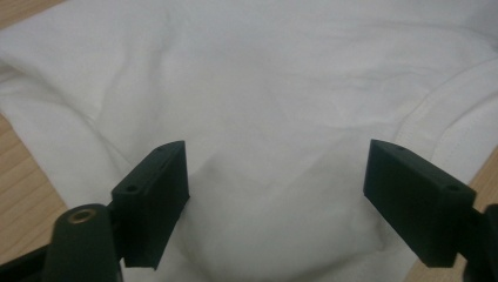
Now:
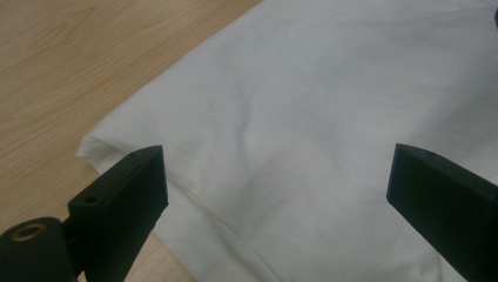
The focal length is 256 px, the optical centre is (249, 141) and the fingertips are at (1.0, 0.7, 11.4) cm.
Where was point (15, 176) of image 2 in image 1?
out of view
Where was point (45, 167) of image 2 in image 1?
out of view
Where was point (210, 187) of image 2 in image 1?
[111, 110]
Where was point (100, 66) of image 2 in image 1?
out of view
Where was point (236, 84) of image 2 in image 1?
[165, 8]
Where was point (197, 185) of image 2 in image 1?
[98, 109]
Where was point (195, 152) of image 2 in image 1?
[102, 74]
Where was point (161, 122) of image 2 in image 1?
[66, 38]
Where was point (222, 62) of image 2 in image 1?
out of view
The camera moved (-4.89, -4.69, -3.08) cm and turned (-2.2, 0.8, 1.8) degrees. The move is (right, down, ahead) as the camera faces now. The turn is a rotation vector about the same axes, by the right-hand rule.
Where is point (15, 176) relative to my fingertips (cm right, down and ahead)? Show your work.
Match in image 1: out of view, so can't triangulate
Depth ≈ 16.2 cm
Right of the camera ≈ -15.0 cm
Down from the camera ≈ 2.3 cm
From the fingertips = (right, down, depth) - fingertips = (-15.0, 2.3, 16.2) - (1.0, 0.7, 11.4) = (-16.0, 1.6, 4.8) cm
Between the fingers? no
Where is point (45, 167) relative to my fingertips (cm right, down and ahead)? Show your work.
Match in image 1: out of view, so can't triangulate
Depth ≈ 16.5 cm
Right of the camera ≈ -13.3 cm
Down from the camera ≈ 1.7 cm
From the fingertips = (right, down, depth) - fingertips = (-13.3, 1.7, 16.5) - (1.0, 0.7, 11.4) = (-14.3, 1.0, 5.1) cm
Between the fingers? no
